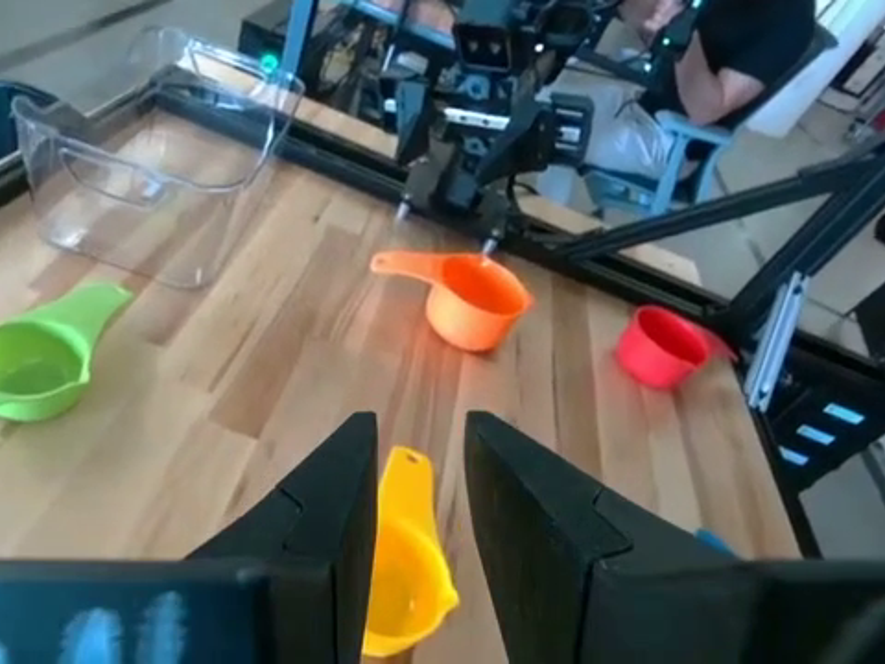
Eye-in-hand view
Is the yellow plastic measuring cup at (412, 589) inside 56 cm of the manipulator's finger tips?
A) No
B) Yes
B
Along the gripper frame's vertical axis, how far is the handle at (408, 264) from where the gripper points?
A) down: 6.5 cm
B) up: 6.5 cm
A
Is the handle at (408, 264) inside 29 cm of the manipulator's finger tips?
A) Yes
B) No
B
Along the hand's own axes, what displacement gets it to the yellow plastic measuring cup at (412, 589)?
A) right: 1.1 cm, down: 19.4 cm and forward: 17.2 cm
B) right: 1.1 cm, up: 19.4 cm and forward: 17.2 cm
A
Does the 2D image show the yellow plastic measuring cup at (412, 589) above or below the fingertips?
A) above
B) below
B
